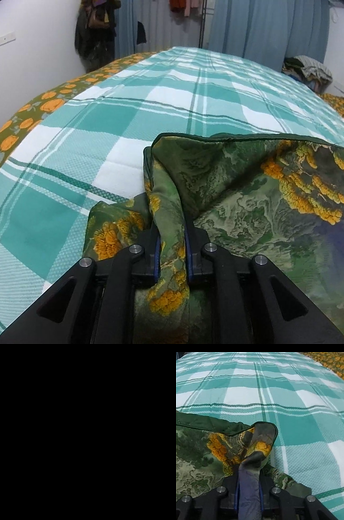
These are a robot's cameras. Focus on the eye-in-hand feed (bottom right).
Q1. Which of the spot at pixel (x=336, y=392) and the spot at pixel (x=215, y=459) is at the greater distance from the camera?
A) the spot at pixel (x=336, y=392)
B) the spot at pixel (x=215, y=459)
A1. A

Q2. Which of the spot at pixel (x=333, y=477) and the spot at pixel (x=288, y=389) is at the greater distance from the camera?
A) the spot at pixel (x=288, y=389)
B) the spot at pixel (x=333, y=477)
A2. A

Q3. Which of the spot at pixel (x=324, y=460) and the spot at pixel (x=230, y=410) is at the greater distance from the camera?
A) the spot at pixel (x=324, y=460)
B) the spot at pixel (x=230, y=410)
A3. B

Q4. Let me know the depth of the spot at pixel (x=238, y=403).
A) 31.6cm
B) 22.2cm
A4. B

